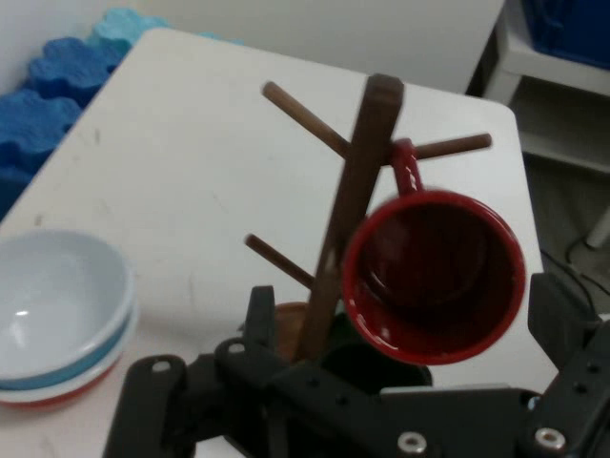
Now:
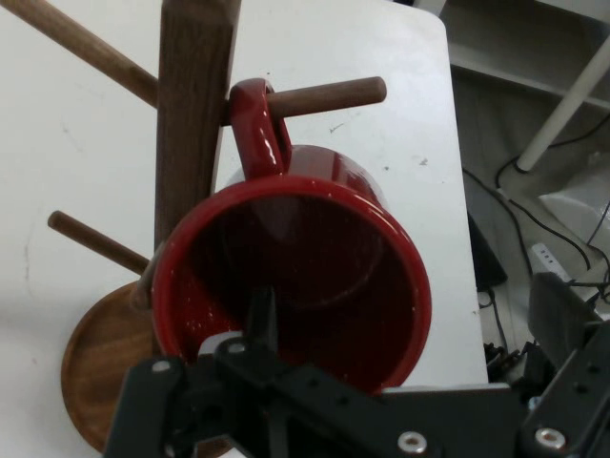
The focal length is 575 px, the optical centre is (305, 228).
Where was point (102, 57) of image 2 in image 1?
[318, 126]
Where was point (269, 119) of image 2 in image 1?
[414, 159]
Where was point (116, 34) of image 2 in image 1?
[249, 124]
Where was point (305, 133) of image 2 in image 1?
hidden
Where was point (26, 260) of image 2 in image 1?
[193, 288]
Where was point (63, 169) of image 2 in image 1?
[215, 222]
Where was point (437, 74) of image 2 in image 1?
[510, 153]
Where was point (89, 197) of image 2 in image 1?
[235, 243]
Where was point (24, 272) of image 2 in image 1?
[192, 296]
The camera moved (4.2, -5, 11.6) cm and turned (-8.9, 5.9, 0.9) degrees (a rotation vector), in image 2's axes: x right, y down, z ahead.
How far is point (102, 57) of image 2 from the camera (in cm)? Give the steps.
In image 1: (318, 126)
Lens distortion: small
With the camera's turn undone = (318, 126) rotated by (8.9, -5.9, -0.9) degrees = (255, 30)
Parallax in x = 255 - 102 = 153 px
Pixels from centre = 255 - 305 = -50 px
Depth = (focal length * move right - pixels from centre * move ahead) / parallax = (575 * 4.2 - (-50) * 11.6) / 153 = (2415 - (-580)) / 153 = 2995 / 153 = 19.6 cm
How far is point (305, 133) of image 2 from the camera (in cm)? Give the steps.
In image 1: hidden, so can't triangulate
Depth by eye ~ 58.2 cm
